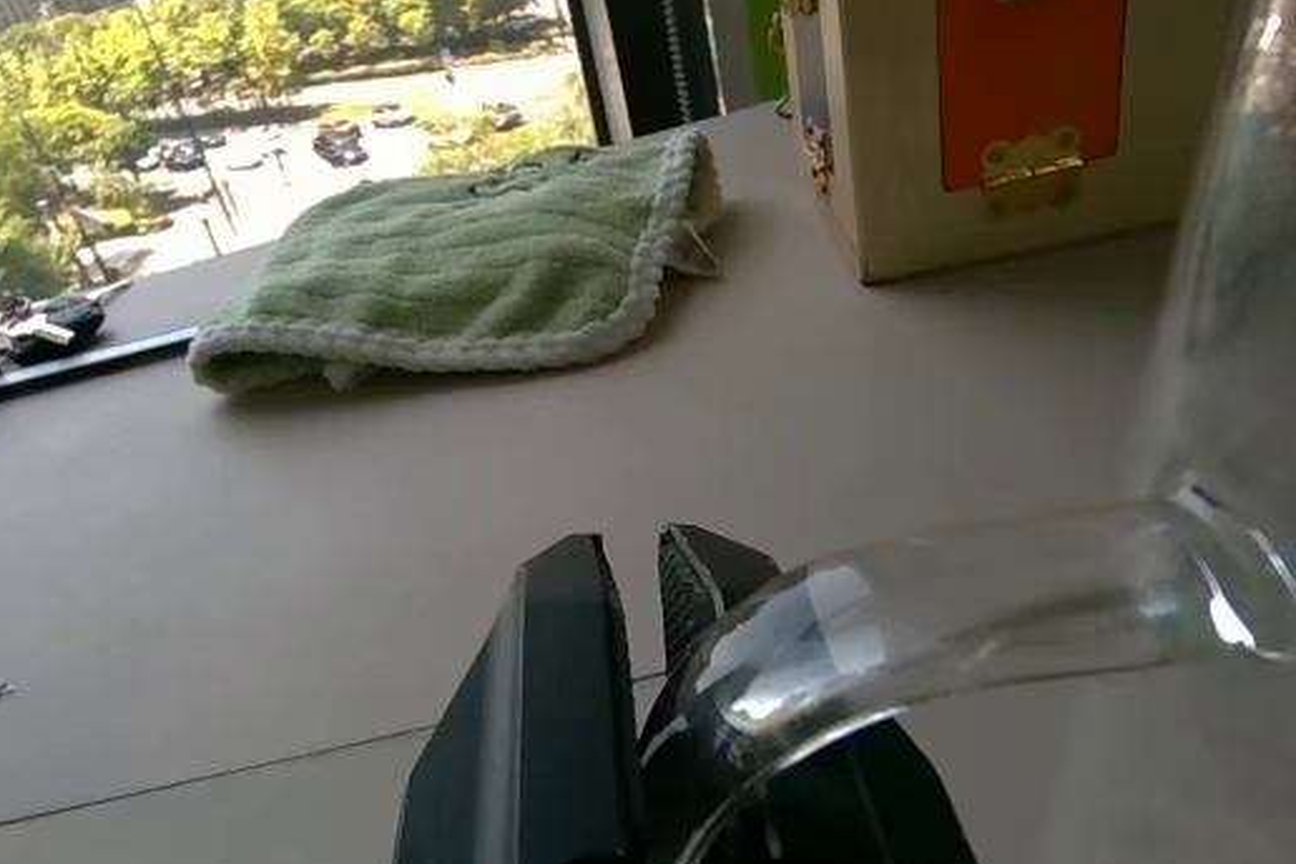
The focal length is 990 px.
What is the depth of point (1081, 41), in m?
0.28
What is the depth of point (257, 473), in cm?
34.6
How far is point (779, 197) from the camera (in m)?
0.44
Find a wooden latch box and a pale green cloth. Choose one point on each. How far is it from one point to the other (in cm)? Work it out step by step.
Wooden latch box: pixel (1010, 56), depth ≈ 28.6 cm
Pale green cloth: pixel (528, 264), depth ≈ 37.7 cm
Gap across the image ≈ 14.7 cm
Depth gap = 37.7 - 28.6 = 9.1 cm
Total distance = √(gap across the image² + depth gap²) = √(14.7² + 9.1²) = 17.3 cm
